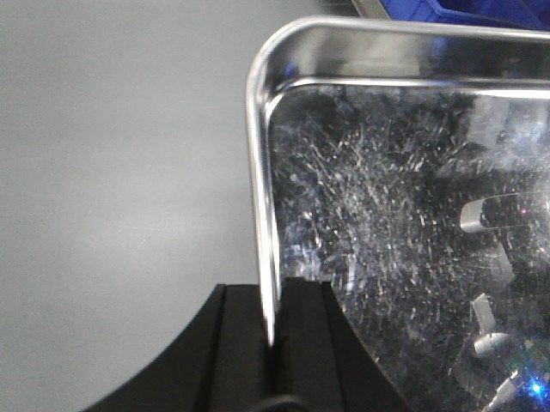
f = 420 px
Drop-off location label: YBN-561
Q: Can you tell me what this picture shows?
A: A black gripper reaches over the edge of a shiny metal tray or basin with a dark, speckled inside and some silvery shapes at the right, beside a plain grey surface.
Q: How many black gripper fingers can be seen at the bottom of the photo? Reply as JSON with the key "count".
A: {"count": 2}
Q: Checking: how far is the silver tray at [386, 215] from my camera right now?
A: roughly 6.8 inches
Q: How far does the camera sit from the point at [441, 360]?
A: roughly 6.7 inches
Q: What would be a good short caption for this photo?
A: Gripper at the rim of a shiny metal container.
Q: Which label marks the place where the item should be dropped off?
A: YBN-561
